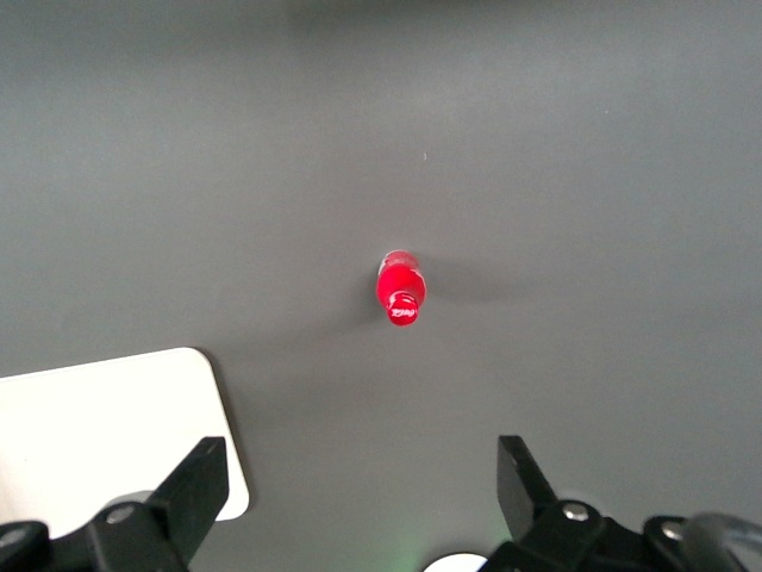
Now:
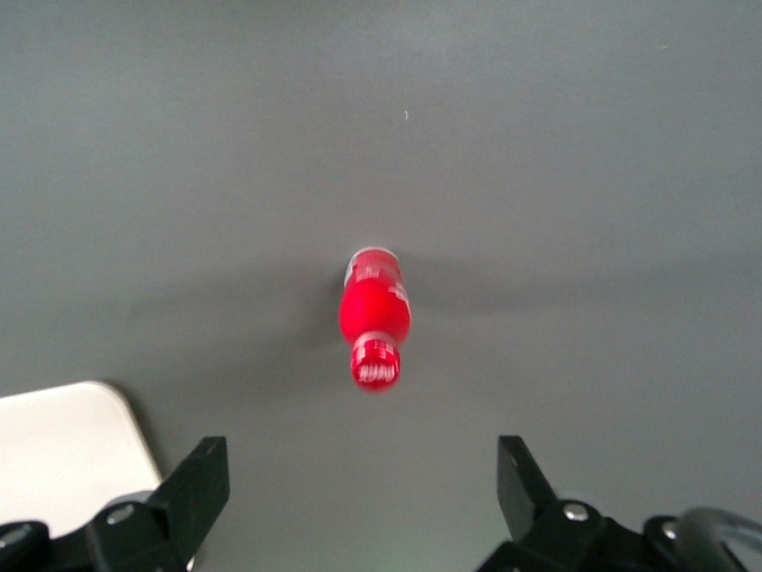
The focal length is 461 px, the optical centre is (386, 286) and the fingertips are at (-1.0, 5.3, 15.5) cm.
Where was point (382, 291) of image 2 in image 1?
[406, 270]
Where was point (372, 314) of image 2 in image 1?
[400, 282]
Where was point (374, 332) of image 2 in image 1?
[401, 290]
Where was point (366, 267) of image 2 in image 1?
[394, 259]
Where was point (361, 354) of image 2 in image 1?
[394, 303]
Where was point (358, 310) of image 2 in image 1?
[390, 280]
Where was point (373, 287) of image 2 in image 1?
[399, 269]
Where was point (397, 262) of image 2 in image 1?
[417, 260]
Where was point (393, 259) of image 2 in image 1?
[414, 257]
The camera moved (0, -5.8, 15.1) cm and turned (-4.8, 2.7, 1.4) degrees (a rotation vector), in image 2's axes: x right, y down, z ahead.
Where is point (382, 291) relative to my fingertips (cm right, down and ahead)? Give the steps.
Same point in image 1: (406, 270)
Lens distortion: small
Corrected for the turn = (406, 270) rotated by (4.8, -2.7, -1.4) degrees = (383, 231)
Shift in y = 231 - 291 = -60 px
Pixels from centre = 231 - 286 = -55 px
Depth = (focal length * move down - pixels from centre * move ahead) / shift = (461 * (-5.8) - (-55) * 15.1) / (-60) = (-2673.8 - (-830.5)) / (-60) = -1843.3 / (-60) = 30.7 cm
Right of the camera = (x - centre x) * depth / focal length = (382 - 386) * 30.7 / 461 = -0.3 cm
Down from the camera = (y - centre y) * depth / focal length = (291 - 286) * 30.7 / 461 = 0.3 cm
From the fingertips = (right, down, depth) - fingertips = (-0.3, 0.3, 30.7) - (-1.0, 5.3, 15.5) = (0.7, -5.0, 15.2) cm
Between the fingers? no
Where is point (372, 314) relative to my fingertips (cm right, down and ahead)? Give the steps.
Same point in image 1: (400, 282)
Lens distortion: small
Corrected for the turn = (400, 282) rotated by (4.8, -2.7, -1.4) degrees = (378, 243)
Shift in y = 243 - 314 = -71 px
Pixels from centre = 243 - 286 = -43 px
Depth = (focal length * move down - pixels from centre * move ahead) / shift = (461 * (-5.8) - (-43) * 15.1) / (-71) = (-2673.8 - (-649.3)) / (-71) = -2024.5 / (-71) = 28.5 cm
Right of the camera = (x - centre x) * depth / focal length = (372 - 386) * 28.5 / 461 = -0.9 cm
Down from the camera = (y - centre y) * depth / focal length = (314 - 286) * 28.5 / 461 = 1.7 cm
From the fingertips = (right, down, depth) - fingertips = (-0.9, 1.7, 28.5) - (-1.0, 5.3, 15.5) = (0.1, -3.6, 13.0) cm
Between the fingers? no
